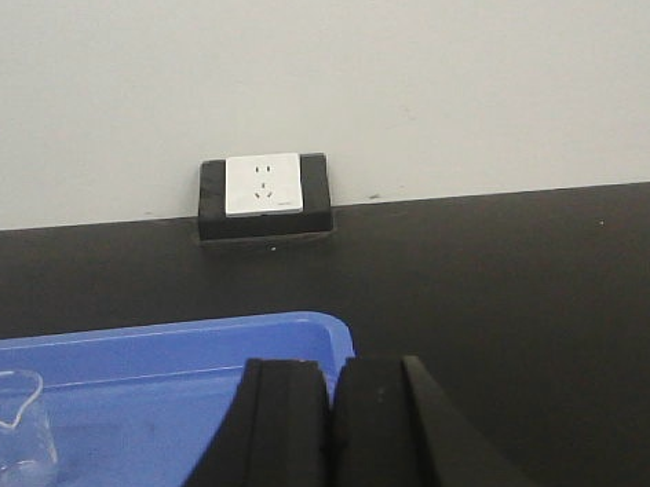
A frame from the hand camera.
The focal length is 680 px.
1. Okay, the surface at (364, 176) versus the surface at (535, 289): which one's closer to the camera?
The closer one is the surface at (535, 289).
2. camera to the surface at (86, 110) distance pls
Somewhere near 77.8cm.
3. How far from the camera would you say the surface at (59, 257) is?
72.1cm or so.
4. For the surface at (609, 385) and the surface at (112, 142), whose distance to the camera is larger?
The surface at (112, 142), it's more distant.
